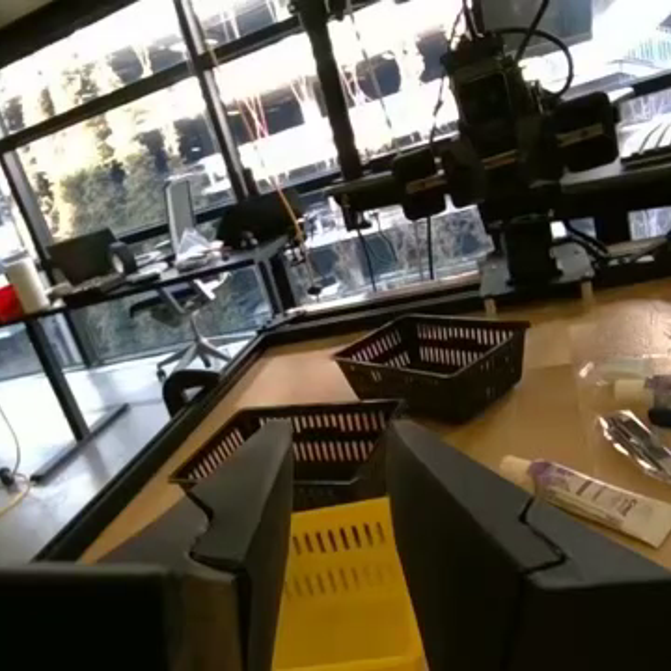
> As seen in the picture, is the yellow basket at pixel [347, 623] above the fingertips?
No.
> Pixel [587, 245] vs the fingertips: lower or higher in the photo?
Higher.
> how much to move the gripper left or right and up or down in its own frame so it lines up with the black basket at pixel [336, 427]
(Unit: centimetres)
Right: 3.3 cm; down: 17.6 cm.
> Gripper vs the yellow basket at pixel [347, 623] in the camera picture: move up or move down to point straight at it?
Down.
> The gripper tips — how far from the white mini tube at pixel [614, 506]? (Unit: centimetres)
31.8 cm.
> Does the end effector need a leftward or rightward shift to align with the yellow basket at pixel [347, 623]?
Right.
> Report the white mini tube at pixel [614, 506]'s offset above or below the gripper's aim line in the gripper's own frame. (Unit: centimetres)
Down: 15.7 cm.
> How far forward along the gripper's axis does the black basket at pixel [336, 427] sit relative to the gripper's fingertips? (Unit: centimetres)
33.6 cm.
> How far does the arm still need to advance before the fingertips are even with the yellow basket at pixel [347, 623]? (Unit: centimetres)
16.1 cm.
